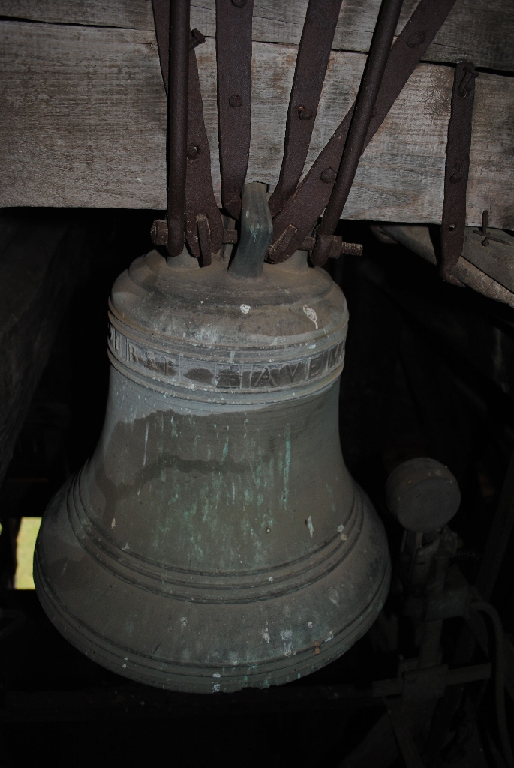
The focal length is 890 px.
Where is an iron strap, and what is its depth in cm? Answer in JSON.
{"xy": [457, 169], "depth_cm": 135.2}
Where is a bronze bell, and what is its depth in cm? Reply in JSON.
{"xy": [219, 484], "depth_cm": 138.0}
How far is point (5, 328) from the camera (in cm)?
178.4
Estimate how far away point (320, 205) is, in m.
1.271
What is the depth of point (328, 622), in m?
1.394
